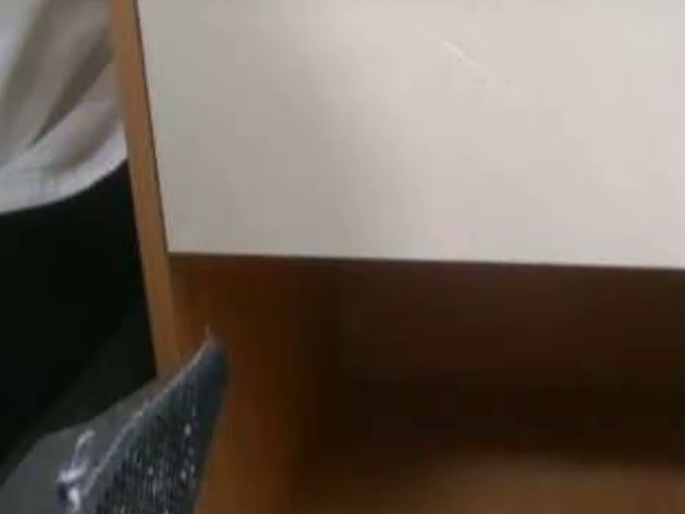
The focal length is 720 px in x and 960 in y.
What's the z-distance of the surface at (177, 306) from the camera? (in metres) 0.370 metres
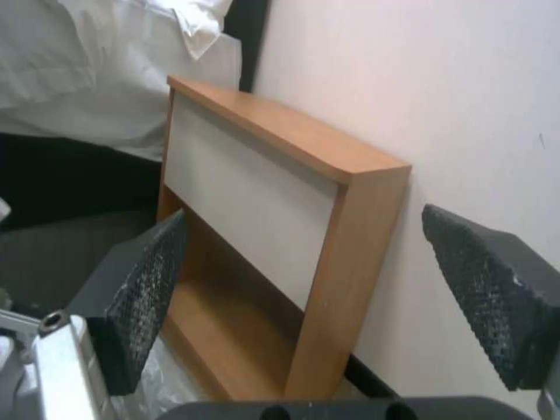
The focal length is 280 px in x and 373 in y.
What's the z-distance of the surface at (53, 258) from the camera? (in metres) 0.570 metres
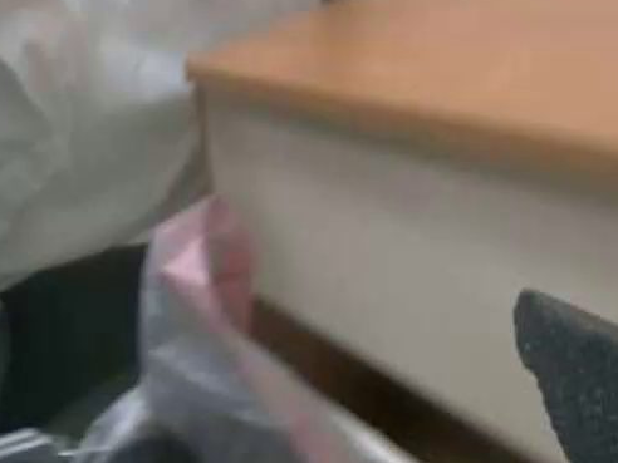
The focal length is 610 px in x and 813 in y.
What's the z-distance of the surface at (292, 50) from the camera? (in metres) 0.534 metres
